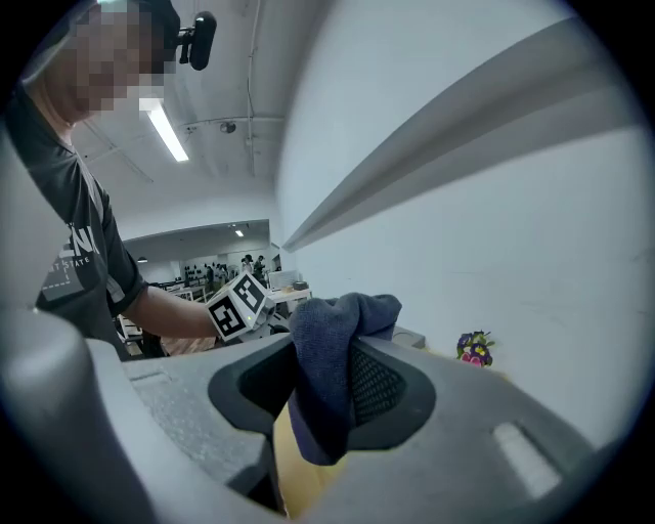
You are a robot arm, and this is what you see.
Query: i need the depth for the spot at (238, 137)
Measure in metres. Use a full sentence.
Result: Looking through the camera, the spot at (238, 137) is about 1.855 m away.
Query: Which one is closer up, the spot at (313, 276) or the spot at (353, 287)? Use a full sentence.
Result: Checking the spot at (313, 276) against the spot at (353, 287), the one with less depth is the spot at (353, 287).
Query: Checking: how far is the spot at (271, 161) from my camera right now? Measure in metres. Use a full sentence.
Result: Looking through the camera, the spot at (271, 161) is about 2.491 m away.
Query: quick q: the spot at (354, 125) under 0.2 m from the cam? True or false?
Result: False.
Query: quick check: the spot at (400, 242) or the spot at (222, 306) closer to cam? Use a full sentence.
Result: The spot at (400, 242) and the spot at (222, 306) differ in depth, and the closer of them is the spot at (222, 306).
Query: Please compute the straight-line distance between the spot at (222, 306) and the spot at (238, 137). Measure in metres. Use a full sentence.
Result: A string stretched from the spot at (222, 306) to the spot at (238, 137) would measure 2.831 m.
